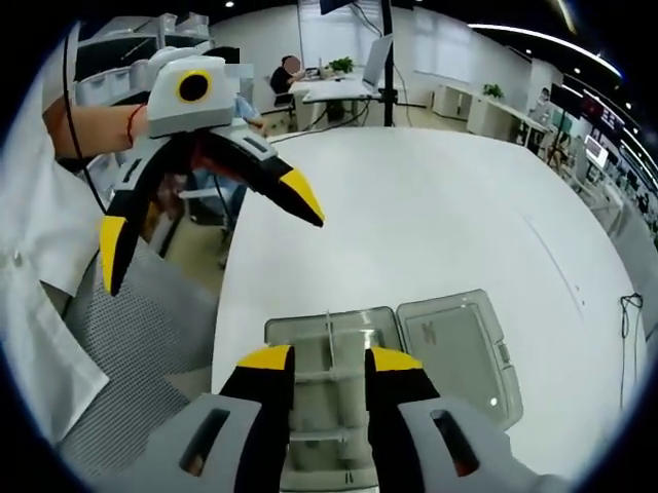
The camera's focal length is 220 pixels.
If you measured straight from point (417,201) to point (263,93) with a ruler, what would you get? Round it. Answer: 4.32 m.
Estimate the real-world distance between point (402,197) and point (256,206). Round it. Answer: 0.26 m.
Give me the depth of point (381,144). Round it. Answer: 0.52 m.
